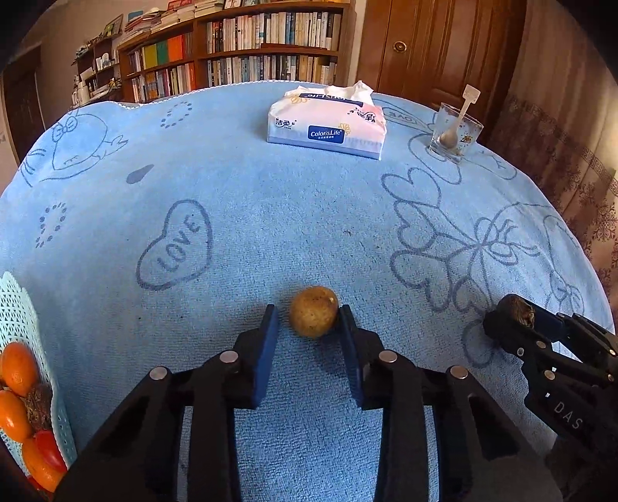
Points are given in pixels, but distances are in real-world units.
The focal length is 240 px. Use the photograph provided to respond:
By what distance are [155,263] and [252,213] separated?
0.08m

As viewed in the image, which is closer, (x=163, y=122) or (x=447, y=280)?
(x=447, y=280)

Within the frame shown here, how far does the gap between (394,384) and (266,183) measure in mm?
178

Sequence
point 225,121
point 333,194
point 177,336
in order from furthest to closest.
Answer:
point 225,121
point 333,194
point 177,336

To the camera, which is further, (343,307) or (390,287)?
(390,287)

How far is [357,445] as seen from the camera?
0.09 metres

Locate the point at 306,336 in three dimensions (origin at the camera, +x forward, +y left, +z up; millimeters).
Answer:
(122, 0, -45)

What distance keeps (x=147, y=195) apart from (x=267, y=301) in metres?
0.15

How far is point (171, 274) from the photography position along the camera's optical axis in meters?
0.14

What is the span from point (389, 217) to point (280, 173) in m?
0.10

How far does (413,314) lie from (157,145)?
326 mm

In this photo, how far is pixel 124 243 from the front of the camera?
14.4 centimetres

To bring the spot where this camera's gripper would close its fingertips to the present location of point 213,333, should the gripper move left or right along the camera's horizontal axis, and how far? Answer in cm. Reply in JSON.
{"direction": "left", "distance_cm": 5.0}

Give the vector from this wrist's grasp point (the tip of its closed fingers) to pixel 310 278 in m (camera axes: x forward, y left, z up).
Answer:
(0.014, -0.003, 0.019)

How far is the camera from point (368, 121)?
8.42 inches

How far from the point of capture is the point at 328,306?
114mm

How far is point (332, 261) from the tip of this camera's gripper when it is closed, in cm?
4.1

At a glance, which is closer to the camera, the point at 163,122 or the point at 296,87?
the point at 163,122

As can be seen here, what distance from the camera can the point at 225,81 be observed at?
3.416 ft

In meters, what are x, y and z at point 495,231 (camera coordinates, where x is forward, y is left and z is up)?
(0.194, -0.202, 0.024)

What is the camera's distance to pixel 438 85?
887mm

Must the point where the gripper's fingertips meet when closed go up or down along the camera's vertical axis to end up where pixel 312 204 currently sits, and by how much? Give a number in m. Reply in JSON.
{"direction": "up", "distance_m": 0.073}

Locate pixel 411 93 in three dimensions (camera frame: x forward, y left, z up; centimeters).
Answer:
(97.8, -56.4, 86.0)

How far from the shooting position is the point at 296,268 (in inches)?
5.82

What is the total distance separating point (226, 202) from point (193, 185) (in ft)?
0.14

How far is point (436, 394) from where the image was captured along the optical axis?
0.06 meters

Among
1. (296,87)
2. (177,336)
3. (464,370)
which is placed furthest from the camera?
(296,87)
